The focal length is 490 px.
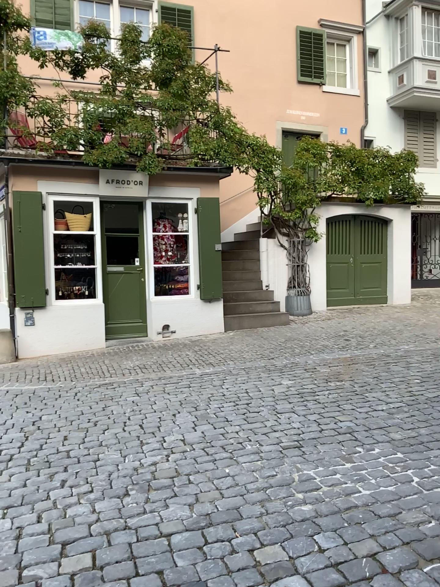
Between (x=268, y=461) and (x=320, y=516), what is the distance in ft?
2.35

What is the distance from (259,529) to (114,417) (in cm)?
213

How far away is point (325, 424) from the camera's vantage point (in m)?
3.88

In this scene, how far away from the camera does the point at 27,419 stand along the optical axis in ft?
14.0

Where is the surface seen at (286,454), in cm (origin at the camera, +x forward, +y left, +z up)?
(333, -45, -111)

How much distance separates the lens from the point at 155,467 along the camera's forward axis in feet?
10.5

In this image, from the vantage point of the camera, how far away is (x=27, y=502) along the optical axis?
2.81 metres

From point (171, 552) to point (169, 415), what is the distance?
198 cm

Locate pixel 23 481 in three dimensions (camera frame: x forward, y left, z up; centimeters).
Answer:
(308, 125, -120)

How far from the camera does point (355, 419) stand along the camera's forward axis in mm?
3965

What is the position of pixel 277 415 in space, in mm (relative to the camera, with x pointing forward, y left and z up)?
(4141, -480, -1048)

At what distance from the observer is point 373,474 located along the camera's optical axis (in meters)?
2.97

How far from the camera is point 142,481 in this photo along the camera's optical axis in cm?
300

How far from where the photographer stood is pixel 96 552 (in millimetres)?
2320

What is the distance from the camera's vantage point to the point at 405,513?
2.53 metres
